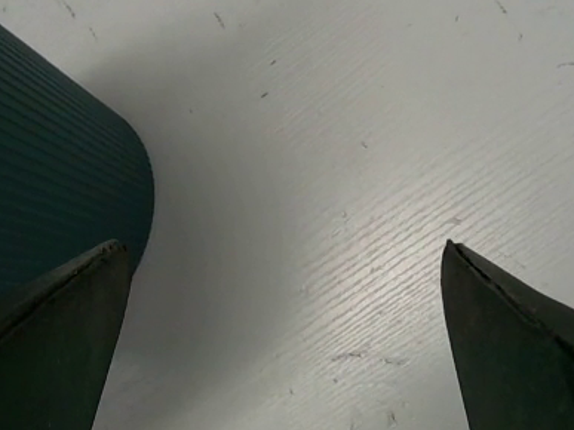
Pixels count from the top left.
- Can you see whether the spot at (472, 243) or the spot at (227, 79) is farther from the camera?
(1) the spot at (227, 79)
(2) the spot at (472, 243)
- 1
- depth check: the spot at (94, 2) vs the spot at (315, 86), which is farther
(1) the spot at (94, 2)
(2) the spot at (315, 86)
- 1
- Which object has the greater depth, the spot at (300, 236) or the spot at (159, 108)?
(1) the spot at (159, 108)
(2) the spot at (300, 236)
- 1
